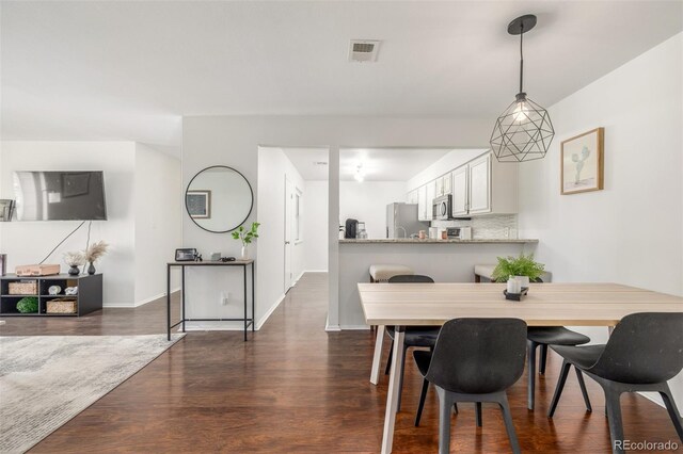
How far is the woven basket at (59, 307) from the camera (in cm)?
413.7
